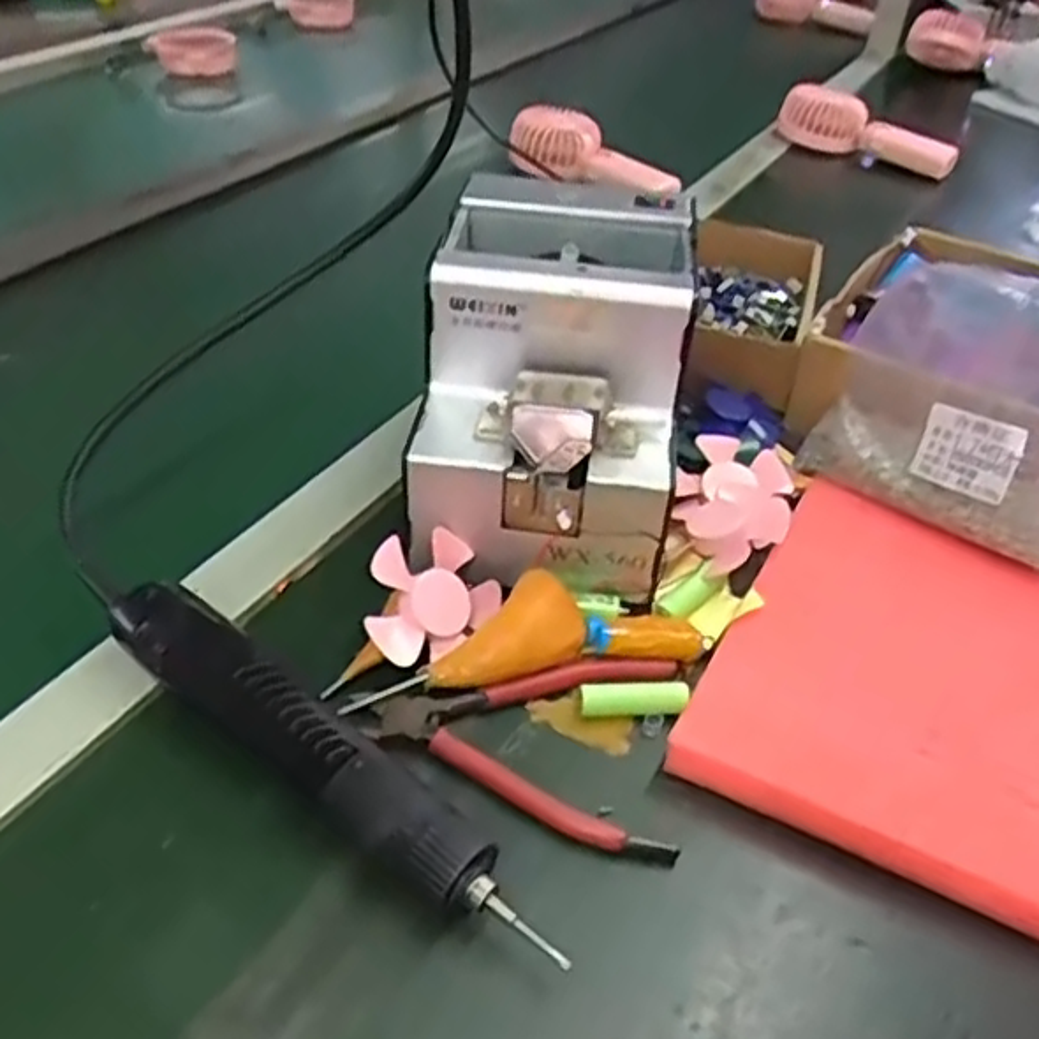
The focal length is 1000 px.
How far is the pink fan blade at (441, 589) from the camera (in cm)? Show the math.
Edges: (366, 635), (473, 552)
Actual size across the view ≈ 6.3 cm
Apparent size = √((473 − 366)² + (635 − 552)²) = 135 px
Distance from the camera = focal length × actual size / apparent size = 1000 × 6.3 / 135 = 46.7 cm
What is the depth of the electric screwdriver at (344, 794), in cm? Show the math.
Edges: (128, 593), (571, 966)
Actual size across the view ≈ 23.4 cm
Apparent size = √((571 − 128)² + (966 − 593)²) = 579 px
Distance from the camera = focal length × actual size / apparent size = 1000 × 23.4 / 579 = 40.4 cm
